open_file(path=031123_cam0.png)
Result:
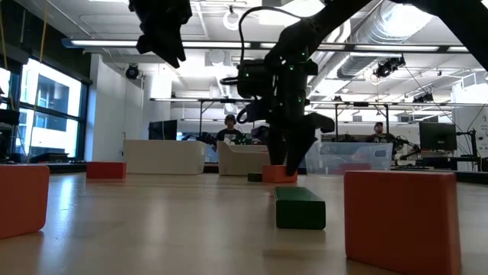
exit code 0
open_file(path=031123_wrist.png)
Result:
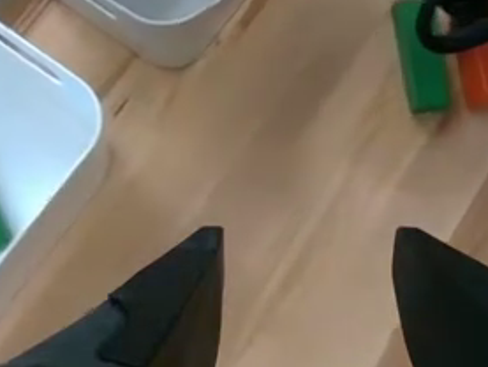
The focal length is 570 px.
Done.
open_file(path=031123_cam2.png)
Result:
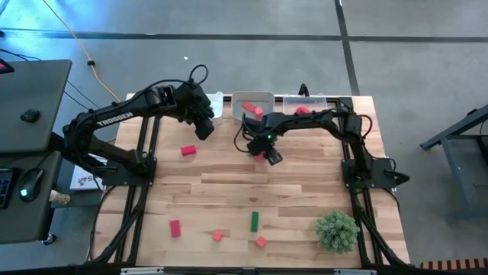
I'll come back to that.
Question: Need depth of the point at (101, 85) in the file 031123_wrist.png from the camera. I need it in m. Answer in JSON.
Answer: {"estimate_m": 0.349}

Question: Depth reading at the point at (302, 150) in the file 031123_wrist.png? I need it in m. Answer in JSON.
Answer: {"estimate_m": 0.344}

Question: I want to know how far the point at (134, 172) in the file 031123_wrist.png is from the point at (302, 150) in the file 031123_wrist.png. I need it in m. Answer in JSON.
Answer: {"estimate_m": 0.100}

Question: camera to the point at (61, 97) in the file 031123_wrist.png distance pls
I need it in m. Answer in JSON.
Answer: {"estimate_m": 0.326}

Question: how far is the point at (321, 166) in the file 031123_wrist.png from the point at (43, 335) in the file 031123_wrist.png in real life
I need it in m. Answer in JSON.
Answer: {"estimate_m": 0.182}

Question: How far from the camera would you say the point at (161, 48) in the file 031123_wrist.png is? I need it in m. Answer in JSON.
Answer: {"estimate_m": 0.313}

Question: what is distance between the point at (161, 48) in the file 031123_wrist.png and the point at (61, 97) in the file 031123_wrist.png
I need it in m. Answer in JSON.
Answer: {"estimate_m": 0.065}

